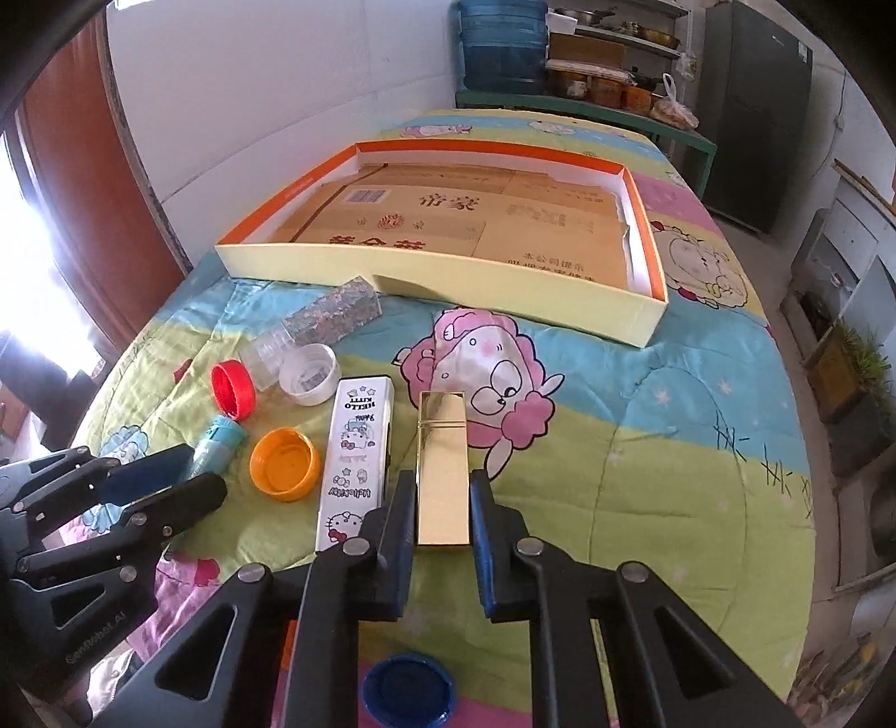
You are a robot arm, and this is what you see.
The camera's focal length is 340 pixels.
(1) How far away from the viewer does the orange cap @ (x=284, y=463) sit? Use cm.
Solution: 13.6 centimeters
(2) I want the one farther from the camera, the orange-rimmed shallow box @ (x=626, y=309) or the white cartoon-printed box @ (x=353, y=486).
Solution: the orange-rimmed shallow box
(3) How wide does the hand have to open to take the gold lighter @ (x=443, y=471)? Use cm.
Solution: 1.8 centimeters
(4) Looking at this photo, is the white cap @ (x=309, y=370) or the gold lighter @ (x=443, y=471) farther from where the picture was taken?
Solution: the white cap
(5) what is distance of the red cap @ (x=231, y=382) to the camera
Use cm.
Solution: 14.1 centimeters
